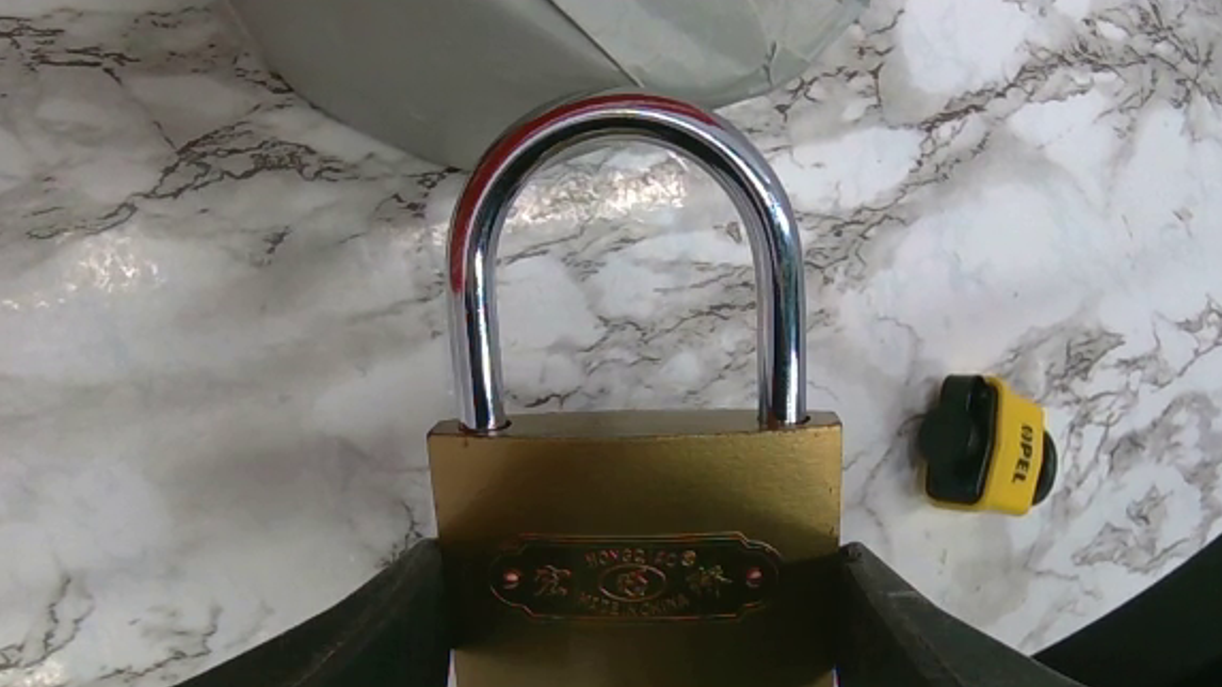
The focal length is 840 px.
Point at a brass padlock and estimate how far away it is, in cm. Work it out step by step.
Position in the image: (628, 547)
Opposite edges: (461, 403), (805, 403)
Size in pixels = 805 - 461 = 344 px
Physical size ≈ 5.5 cm
Depth = focal length * physical size / size in pixels = 840 * 5.5 / 344 = 13.4 cm
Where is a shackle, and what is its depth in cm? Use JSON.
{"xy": [553, 135], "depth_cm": 12.4}
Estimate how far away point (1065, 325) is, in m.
0.349
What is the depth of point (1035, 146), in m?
0.325
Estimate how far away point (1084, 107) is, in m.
0.336
